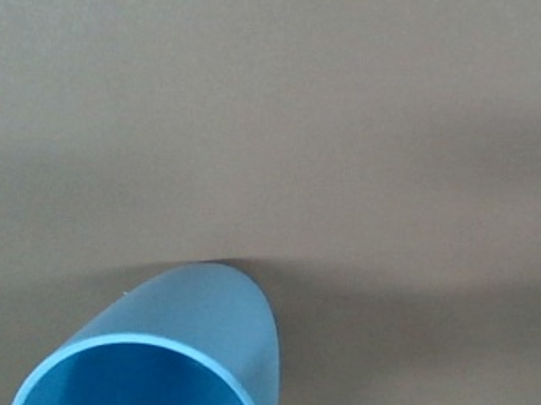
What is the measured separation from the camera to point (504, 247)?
28.8 cm

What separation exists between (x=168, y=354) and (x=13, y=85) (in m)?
0.134

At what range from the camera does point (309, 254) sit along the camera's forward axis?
0.301 meters

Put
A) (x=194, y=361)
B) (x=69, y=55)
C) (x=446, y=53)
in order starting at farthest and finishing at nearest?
(x=194, y=361) > (x=69, y=55) > (x=446, y=53)

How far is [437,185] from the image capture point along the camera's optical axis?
286 mm

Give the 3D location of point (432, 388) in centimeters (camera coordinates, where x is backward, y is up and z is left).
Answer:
(-30.8, -8.6, -7.5)

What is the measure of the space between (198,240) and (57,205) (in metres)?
0.062

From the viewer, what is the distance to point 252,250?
0.303m

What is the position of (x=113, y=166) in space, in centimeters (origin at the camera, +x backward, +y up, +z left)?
(-30.2, 1.6, 6.5)

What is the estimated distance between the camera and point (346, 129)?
285 mm

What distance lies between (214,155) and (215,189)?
15 mm

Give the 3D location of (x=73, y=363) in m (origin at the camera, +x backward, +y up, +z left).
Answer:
(-0.252, -0.056, 0.068)

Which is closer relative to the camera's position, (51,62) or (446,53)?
(446,53)

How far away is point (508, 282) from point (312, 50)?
13.2 centimetres

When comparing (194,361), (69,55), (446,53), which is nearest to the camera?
(446,53)

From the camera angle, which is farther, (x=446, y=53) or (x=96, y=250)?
(x=96, y=250)

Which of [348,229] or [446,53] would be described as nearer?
[446,53]

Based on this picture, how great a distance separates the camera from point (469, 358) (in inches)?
11.91

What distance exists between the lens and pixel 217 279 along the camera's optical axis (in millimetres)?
284

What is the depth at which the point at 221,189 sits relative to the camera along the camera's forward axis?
299 mm

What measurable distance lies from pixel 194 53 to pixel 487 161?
130 millimetres

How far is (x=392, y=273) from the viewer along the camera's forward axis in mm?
298

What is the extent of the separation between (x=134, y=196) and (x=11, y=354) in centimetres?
9.6
